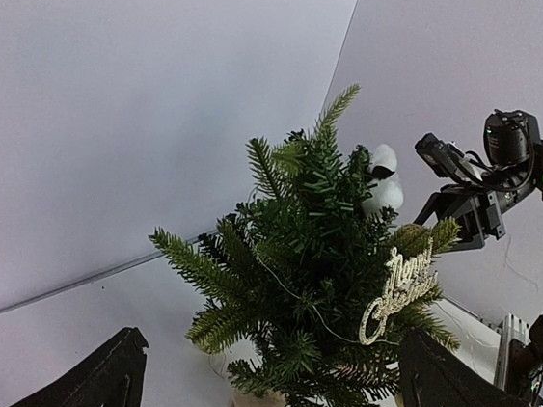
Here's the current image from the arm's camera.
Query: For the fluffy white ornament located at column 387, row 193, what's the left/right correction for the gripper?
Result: Right: 83 mm.
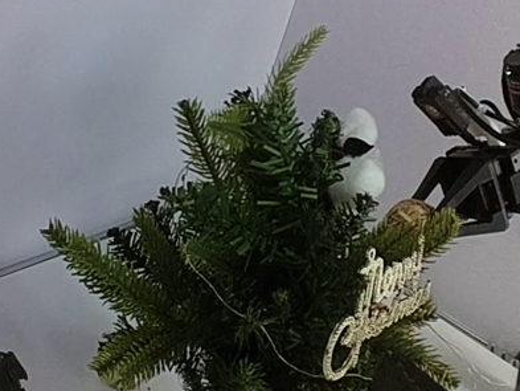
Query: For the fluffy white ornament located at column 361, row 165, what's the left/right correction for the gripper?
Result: Right: 89 mm.
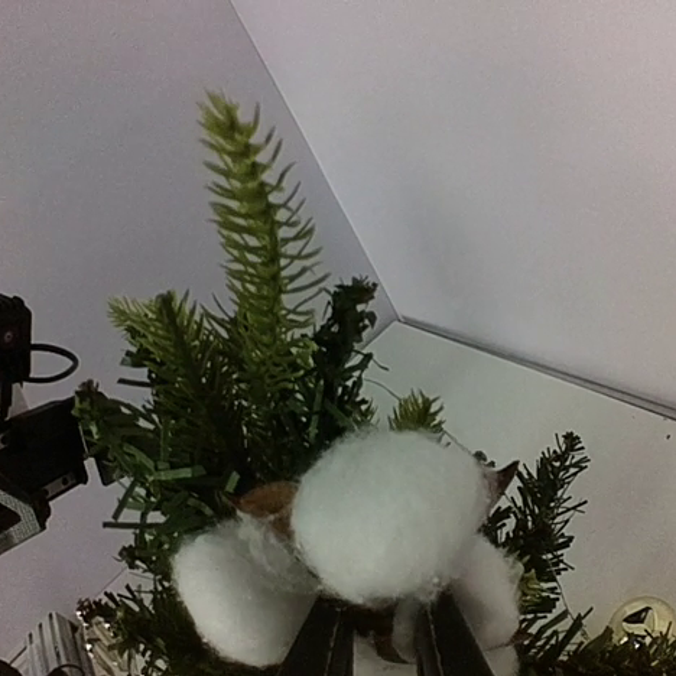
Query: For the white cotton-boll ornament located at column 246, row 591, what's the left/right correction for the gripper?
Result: Left: 28 mm.
